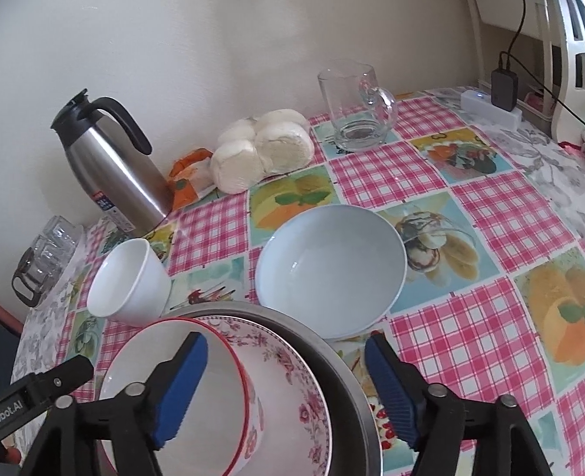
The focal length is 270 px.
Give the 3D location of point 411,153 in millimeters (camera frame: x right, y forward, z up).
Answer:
(162, 327, 118)

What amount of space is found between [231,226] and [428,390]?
308 mm

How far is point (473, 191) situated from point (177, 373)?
0.321 metres

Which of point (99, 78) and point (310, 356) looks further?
point (99, 78)

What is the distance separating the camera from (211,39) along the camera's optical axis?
384 mm

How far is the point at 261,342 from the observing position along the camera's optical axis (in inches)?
6.99

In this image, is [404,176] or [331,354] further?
[404,176]

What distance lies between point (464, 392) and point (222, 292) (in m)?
0.251

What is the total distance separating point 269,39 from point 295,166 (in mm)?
284

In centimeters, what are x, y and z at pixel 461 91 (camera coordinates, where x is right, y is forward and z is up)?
(35.3, 41.5, 31.6)

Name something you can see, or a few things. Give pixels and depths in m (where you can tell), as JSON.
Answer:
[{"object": "pale blue bowl", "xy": [330, 262], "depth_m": 0.222}, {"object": "orange packet", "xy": [187, 176], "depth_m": 0.399}, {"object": "clear glass mug", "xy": [353, 104]}]

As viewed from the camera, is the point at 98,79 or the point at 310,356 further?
the point at 98,79

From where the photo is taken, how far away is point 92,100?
39.8cm

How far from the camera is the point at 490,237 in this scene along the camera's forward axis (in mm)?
212

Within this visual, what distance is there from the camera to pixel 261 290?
7.71 inches

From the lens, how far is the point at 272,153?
1.150 ft

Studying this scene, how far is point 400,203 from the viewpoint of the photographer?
275mm

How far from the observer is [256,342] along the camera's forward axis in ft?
0.590
